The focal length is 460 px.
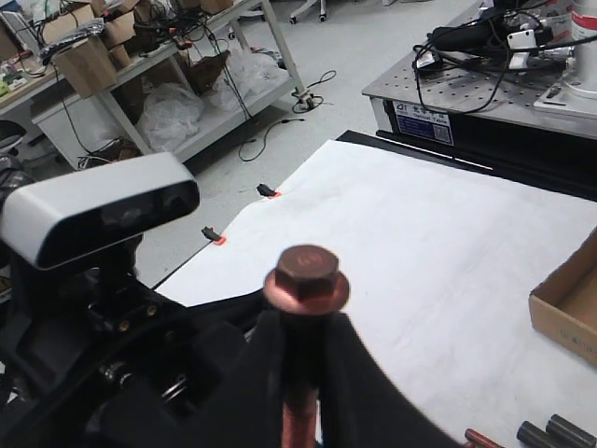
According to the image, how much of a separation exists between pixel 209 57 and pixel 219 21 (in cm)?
41.8

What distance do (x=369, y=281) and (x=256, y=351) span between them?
1.630 feet

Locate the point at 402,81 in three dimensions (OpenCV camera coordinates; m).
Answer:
(0.174, -0.218, 0.812)

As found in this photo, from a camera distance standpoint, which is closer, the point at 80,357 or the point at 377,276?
the point at 80,357

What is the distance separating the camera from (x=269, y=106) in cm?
258.8

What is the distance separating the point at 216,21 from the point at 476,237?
1.890 metres

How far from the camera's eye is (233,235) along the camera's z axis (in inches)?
30.00

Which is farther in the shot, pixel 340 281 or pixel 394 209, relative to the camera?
pixel 394 209

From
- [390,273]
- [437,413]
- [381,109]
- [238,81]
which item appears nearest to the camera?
[437,413]

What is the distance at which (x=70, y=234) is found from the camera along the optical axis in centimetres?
14.2

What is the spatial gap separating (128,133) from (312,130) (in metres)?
0.839

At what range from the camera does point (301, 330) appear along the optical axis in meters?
0.104

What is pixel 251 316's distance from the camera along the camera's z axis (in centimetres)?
17.4

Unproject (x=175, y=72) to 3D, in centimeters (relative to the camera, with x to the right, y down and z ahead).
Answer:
(-67.1, -69.9, 242.5)

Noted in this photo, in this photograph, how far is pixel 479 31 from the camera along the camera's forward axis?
28.68 inches

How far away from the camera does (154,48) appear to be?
2.040 m

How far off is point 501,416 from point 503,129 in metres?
0.388

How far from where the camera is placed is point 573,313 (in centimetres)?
44.7

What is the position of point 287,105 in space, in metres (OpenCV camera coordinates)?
(-0.086, -0.549, 2.512)

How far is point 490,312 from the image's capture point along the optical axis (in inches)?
18.98

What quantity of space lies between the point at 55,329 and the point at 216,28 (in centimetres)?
216.0

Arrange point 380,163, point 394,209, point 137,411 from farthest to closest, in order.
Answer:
point 380,163, point 394,209, point 137,411

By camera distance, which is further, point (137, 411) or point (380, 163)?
point (380, 163)
